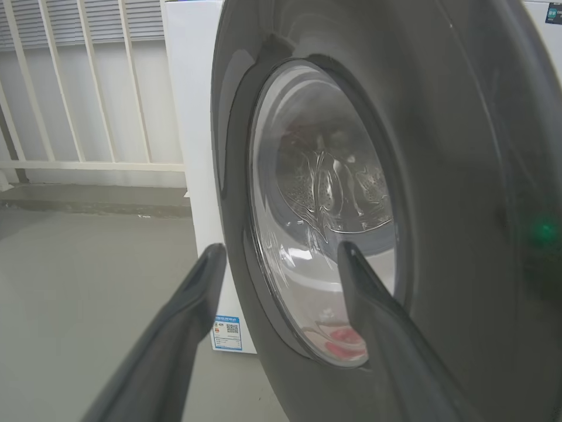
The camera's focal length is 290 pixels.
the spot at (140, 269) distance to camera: 110.3 cm.
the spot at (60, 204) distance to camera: 163.6 cm.
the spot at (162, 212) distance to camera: 153.9 cm.
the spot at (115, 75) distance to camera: 142.6 cm.
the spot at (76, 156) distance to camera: 163.1 cm.
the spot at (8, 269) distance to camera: 111.8 cm.
